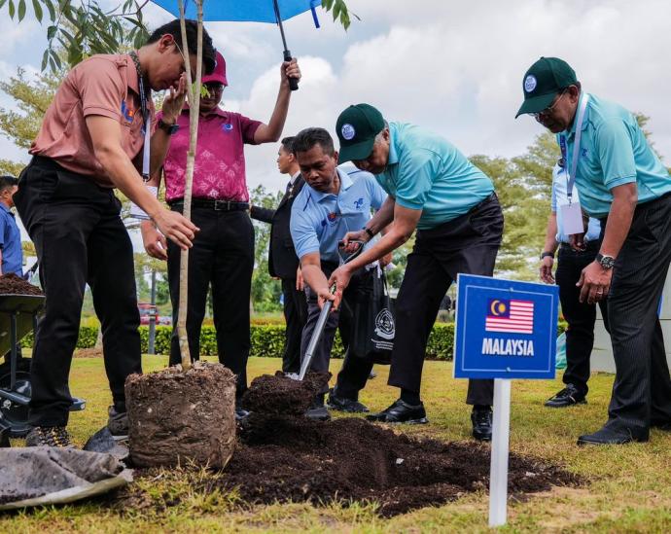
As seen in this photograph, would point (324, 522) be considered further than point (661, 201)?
No

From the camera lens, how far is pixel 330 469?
9.20ft

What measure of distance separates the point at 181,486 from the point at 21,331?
2725 millimetres

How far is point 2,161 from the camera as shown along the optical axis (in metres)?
17.9

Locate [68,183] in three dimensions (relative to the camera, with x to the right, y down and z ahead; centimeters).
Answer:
(-123, -38, 322)

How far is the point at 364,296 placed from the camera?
4.89m

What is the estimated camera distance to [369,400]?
18.9ft

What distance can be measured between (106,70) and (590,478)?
8.95 ft

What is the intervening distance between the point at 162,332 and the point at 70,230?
1331 centimetres

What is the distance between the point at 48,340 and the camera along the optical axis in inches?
125

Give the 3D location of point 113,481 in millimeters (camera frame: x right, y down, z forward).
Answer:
(-750, 726, 2367)

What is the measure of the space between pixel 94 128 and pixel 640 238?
2805 millimetres

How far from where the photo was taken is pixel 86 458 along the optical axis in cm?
250

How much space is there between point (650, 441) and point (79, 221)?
10.1ft

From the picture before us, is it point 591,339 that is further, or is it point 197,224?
point 591,339

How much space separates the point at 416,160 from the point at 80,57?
1.97 metres

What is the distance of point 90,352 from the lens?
15.3 m

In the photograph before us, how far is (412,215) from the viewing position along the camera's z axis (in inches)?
155

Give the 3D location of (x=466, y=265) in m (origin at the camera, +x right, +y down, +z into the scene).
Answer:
(0.76, -0.01, 4.09)

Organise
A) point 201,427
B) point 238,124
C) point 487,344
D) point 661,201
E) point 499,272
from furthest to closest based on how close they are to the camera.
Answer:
point 499,272, point 238,124, point 661,201, point 201,427, point 487,344

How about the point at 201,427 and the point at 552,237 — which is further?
the point at 552,237

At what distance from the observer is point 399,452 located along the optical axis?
319 cm

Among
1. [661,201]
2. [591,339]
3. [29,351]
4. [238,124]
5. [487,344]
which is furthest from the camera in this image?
[29,351]
